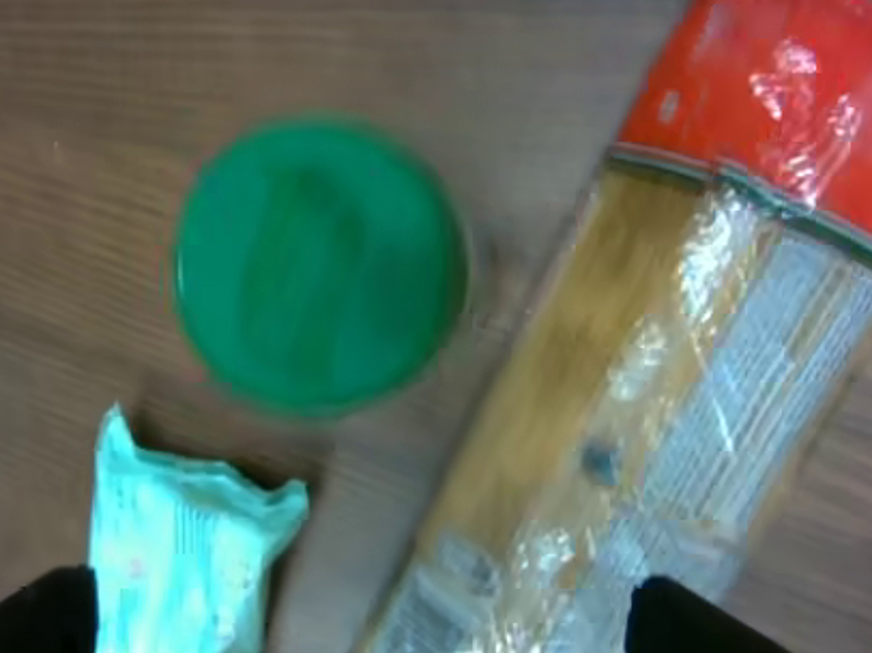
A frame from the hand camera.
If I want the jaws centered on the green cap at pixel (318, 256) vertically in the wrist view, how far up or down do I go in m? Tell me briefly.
0.028 m up in the tool frame.
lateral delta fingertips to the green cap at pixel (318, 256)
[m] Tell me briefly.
0.010 m left, approximately.
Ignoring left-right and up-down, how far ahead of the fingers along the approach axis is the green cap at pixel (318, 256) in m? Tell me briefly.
That'd be 0.074 m.
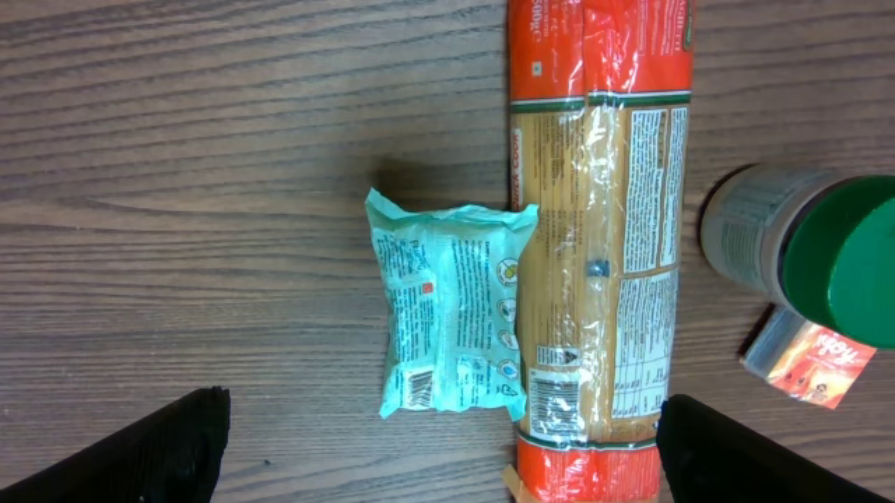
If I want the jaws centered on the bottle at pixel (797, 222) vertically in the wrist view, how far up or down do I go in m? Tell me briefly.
0.005 m up in the tool frame.
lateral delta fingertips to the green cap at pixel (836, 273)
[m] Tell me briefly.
0.146 m right, approximately.
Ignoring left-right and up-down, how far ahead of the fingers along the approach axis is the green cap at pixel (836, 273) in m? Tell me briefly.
That'd be 0.078 m.
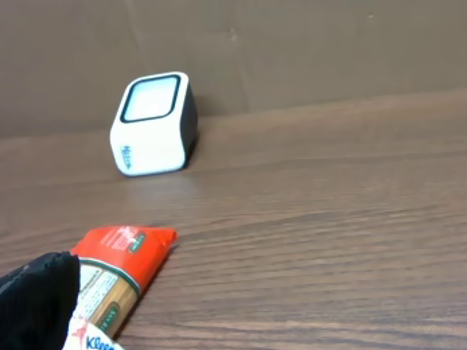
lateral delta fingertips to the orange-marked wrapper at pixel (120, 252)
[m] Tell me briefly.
0.135 m left, approximately.
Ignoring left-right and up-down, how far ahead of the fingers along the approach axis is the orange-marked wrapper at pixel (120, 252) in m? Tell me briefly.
That'd be 0.206 m.
